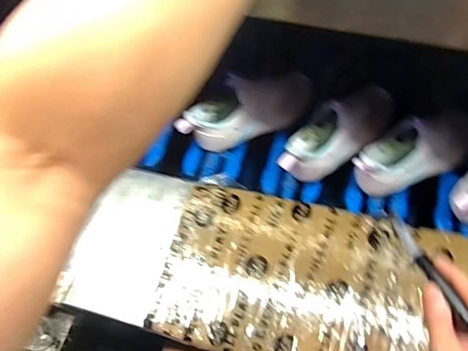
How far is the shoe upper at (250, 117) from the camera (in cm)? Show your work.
Edges: (178, 130), (310, 81)
True size ≈ 23.6 cm
Size in the image = √((310 - 178)² + (130 - 81)²) = 141 px
Focal length ≈ 420 px
Distance from the camera = focal length · true size / size in the image = 420 · 23.6 / 141 = 70.3 cm
